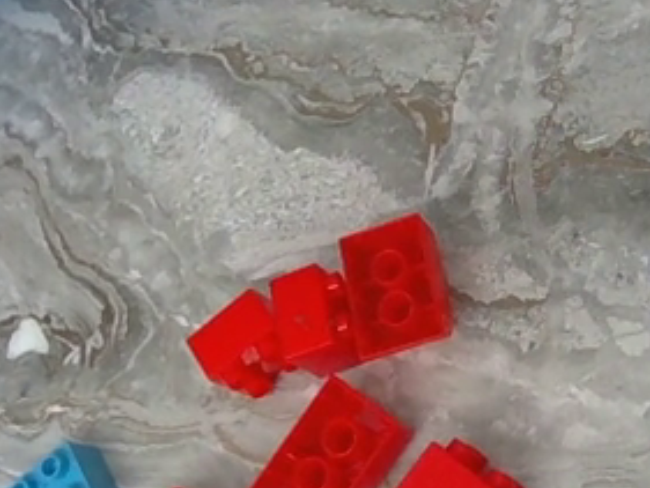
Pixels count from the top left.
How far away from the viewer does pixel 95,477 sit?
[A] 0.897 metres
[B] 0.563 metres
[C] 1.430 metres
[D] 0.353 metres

D

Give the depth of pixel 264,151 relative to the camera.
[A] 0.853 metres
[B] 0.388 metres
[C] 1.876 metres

B

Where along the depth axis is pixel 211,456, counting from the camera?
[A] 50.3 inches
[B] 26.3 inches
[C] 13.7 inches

C

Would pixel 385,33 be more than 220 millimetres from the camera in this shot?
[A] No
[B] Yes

B

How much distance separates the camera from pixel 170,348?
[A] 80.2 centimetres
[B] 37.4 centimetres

B

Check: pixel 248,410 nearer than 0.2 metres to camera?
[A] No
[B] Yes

A

